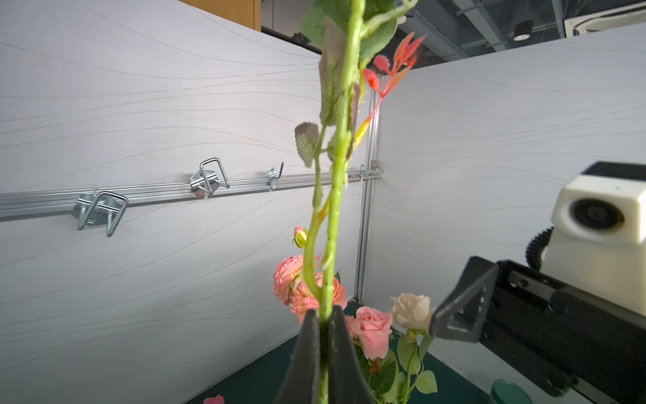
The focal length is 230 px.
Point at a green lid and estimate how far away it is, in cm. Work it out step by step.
Pixel: (505, 389)
Endpoints: (491, 391), (524, 391)
Size in pixels = 524 − 491 = 33 px
Physical size ≈ 8.1 cm
Distance = focal length × physical size / size in pixels = 230 × 8.1 / 33 = 56.5 cm
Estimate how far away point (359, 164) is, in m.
0.92
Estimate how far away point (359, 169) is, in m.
0.92
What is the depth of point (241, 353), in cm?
72.3
